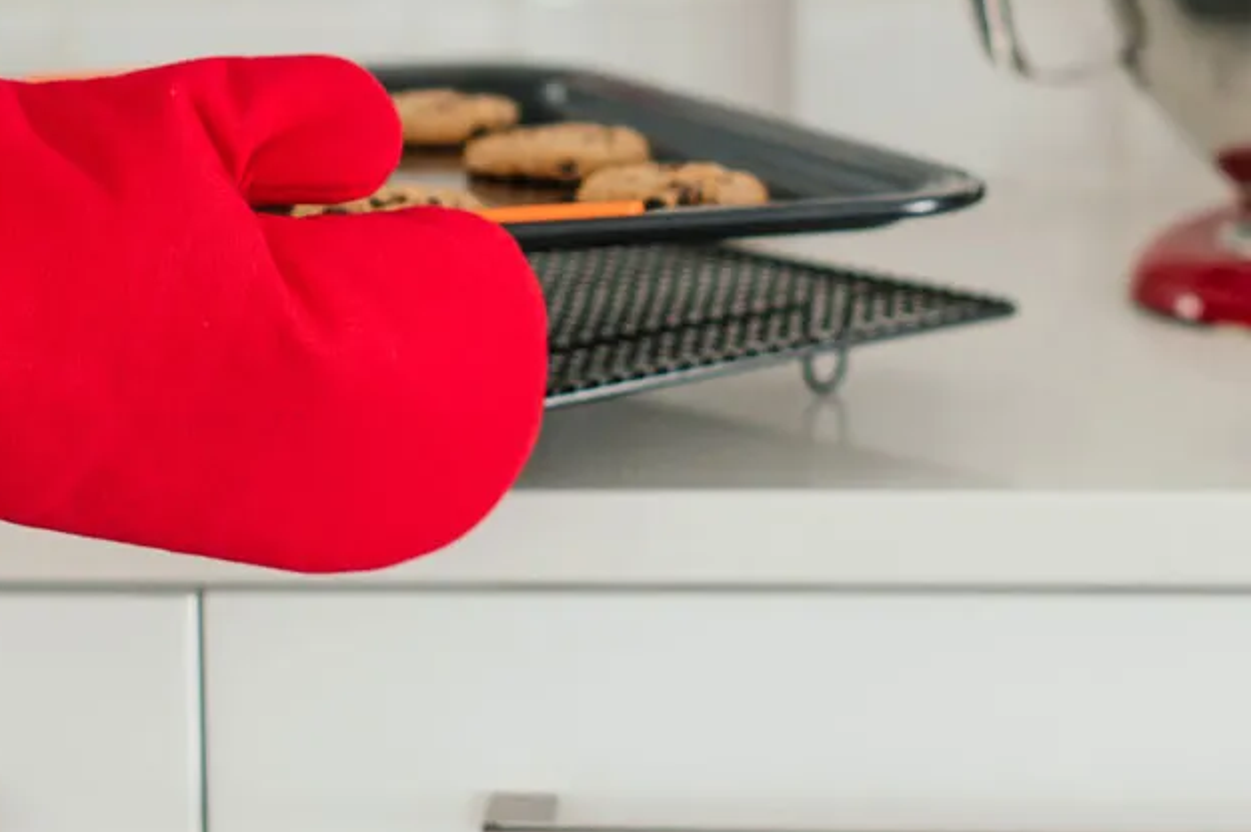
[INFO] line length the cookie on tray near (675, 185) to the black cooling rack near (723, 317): 0.06m.
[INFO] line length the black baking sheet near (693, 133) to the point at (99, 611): 0.32m.
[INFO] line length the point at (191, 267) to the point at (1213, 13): 0.46m.
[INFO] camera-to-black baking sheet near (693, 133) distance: 1.44m.
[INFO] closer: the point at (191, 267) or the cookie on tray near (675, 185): The point at (191, 267).
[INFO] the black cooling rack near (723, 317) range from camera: 1.31m.
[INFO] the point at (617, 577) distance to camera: 1.24m.
